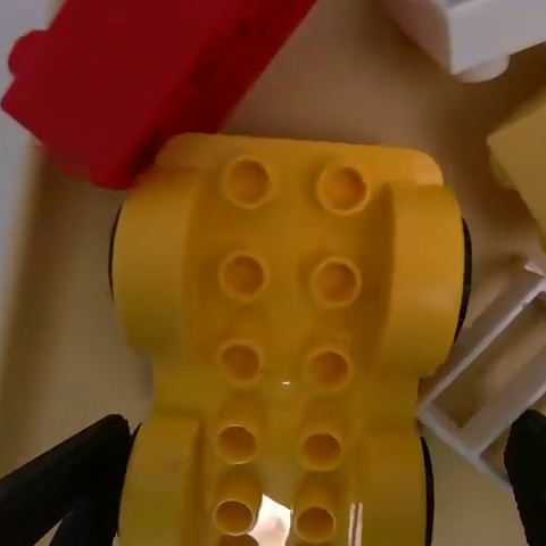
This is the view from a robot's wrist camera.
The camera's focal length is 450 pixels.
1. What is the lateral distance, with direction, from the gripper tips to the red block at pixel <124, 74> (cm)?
For the fingers to line up with the red block at pixel <124, 74>, the hand should shift 2.9 centimeters to the left.
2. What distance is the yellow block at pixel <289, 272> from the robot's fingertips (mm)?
The Euclidean distance from the gripper fingertips to the yellow block at pixel <289, 272> is 41 millimeters.
